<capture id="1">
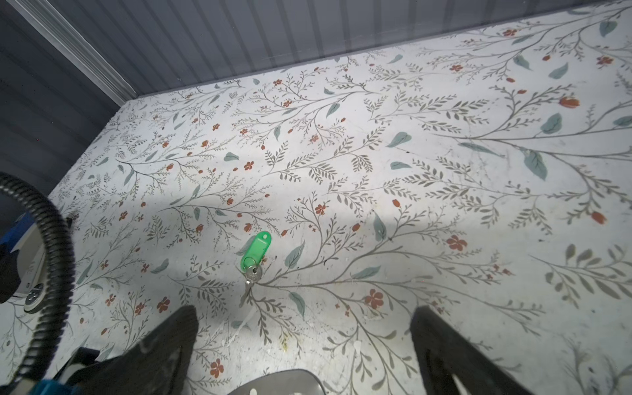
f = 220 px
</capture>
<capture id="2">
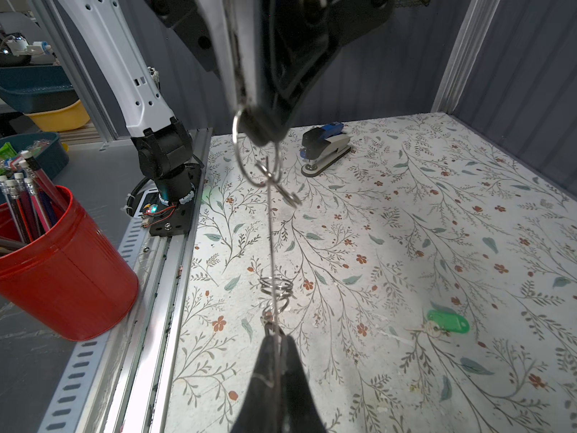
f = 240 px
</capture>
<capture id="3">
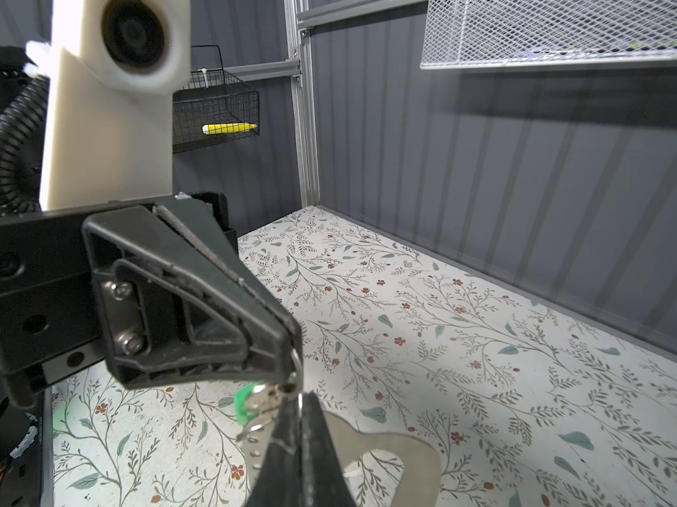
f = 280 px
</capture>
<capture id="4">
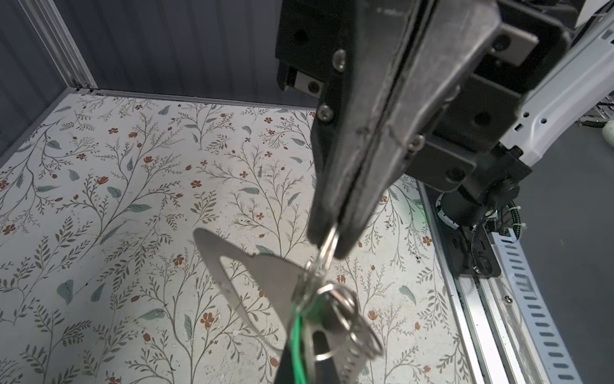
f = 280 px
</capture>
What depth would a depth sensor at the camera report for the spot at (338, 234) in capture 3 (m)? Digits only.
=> 0.77
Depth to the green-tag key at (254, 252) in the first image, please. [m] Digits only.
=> 0.26
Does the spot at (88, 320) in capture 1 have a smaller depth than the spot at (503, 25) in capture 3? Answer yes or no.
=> Yes.
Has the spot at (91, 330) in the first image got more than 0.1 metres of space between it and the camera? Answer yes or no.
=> Yes.
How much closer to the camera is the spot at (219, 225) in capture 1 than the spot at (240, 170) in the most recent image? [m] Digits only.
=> 0.20
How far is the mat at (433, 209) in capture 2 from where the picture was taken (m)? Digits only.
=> 0.46
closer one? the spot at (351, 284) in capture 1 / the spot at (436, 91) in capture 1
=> spot at (351, 284) in capture 1
